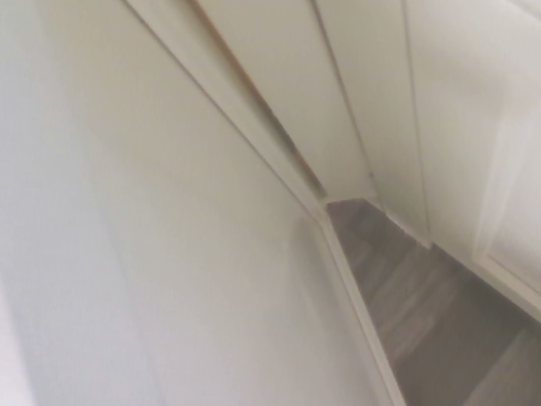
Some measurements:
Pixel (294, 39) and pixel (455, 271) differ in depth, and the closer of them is pixel (294, 39).
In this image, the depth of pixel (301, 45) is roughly 19 in.
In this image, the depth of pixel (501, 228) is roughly 23 in.
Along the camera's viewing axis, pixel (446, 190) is 23 in out.
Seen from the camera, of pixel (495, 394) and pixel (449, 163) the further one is pixel (495, 394).
